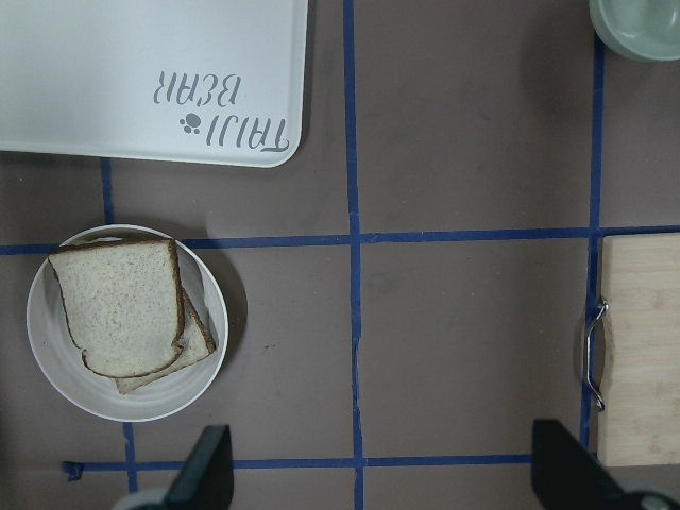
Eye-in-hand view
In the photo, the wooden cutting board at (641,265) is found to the right of the gripper.
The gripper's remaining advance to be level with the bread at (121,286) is 0.303 metres.
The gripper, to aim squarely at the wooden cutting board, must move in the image up.
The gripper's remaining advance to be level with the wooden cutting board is 0.320 metres.
